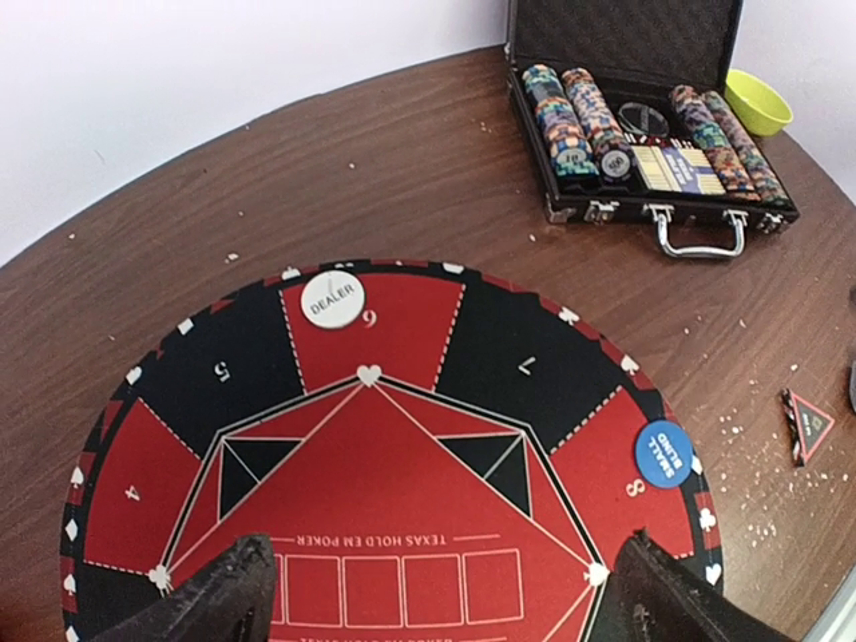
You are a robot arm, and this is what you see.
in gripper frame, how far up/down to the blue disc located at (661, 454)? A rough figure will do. 0.11 metres down
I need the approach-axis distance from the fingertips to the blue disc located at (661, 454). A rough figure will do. around 0.16 metres
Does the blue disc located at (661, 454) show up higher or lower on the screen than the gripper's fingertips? higher
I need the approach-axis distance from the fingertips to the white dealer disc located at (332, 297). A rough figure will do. around 0.24 metres
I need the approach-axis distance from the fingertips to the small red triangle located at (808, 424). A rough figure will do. around 0.17 metres
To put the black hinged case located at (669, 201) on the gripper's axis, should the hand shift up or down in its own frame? up
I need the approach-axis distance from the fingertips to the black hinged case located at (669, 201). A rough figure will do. around 0.31 metres
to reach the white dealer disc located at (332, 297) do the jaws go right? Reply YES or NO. NO
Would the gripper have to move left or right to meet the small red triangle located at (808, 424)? right
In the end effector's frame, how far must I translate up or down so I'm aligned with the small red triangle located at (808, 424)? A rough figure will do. 0.10 metres down
